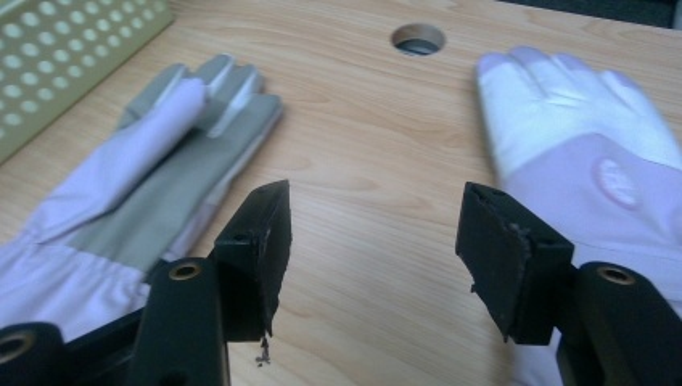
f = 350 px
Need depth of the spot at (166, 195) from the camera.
The estimated depth of the spot at (166, 195) from the camera is 211 millimetres.
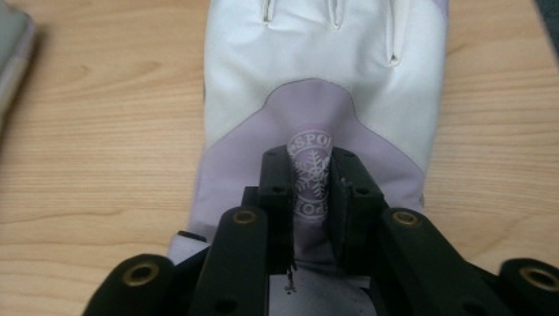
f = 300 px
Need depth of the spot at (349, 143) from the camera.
The estimated depth of the spot at (349, 143) from the camera is 98 millimetres.
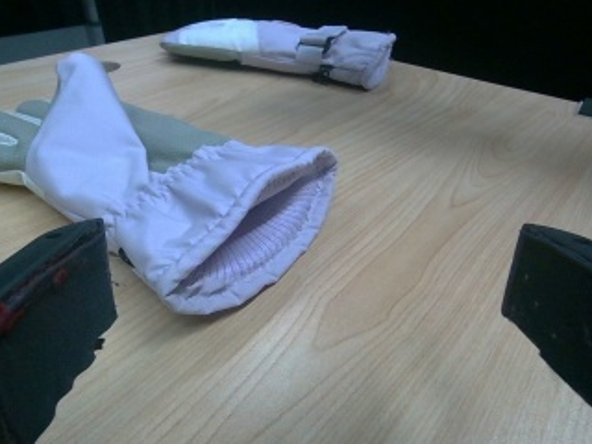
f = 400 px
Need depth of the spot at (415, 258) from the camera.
The estimated depth of the spot at (415, 258) from the camera is 197 millimetres.
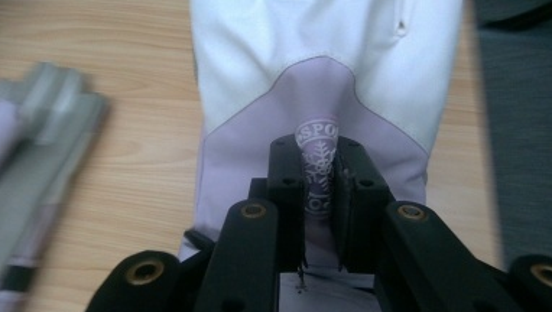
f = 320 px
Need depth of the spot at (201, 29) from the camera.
The estimated depth of the spot at (201, 29) from the camera is 116 millimetres.
